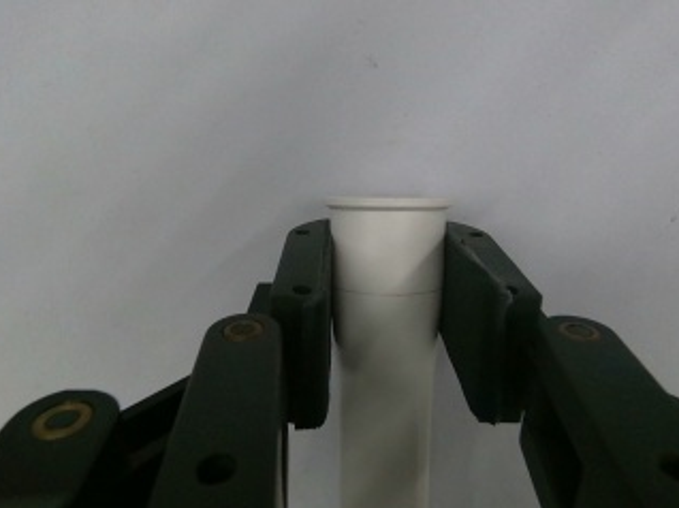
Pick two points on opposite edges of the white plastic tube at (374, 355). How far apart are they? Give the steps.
Real span ≈ 1.9 cm
Endpoints: (340, 355), (434, 355)
Apparent span = 434 − 340 = 94 px
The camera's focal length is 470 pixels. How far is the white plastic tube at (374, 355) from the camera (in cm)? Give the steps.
Depth = focal length × real span / apparent span = 470 × 1.9 / 94 = 9.5 cm
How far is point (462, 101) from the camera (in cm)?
11.1
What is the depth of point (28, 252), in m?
0.126
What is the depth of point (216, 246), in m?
0.121
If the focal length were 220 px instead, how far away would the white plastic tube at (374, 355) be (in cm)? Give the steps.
Depth = focal length × real span / apparent span = 220 × 1.9 / 94 = 4.4 cm
